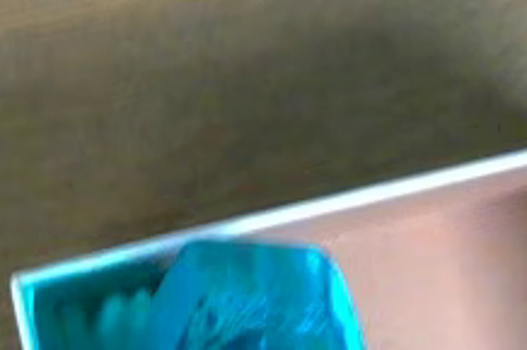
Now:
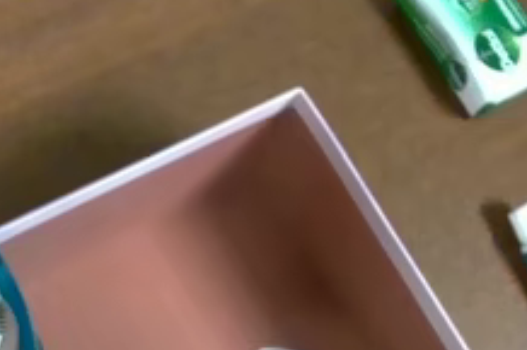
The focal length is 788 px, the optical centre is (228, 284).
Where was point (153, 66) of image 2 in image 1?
out of view
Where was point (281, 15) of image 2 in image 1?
out of view
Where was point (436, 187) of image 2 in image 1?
out of view
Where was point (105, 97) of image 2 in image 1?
out of view
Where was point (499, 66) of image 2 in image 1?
out of view
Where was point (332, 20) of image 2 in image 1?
out of view
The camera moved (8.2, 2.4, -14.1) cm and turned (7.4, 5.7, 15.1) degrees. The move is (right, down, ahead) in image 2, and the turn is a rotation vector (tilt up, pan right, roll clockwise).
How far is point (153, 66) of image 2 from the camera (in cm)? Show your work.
Same point in image 1: out of view, so can't triangulate
Depth ≈ 42.4 cm
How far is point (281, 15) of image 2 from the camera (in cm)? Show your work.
Same point in image 1: out of view, so can't triangulate
Depth ≈ 44.7 cm
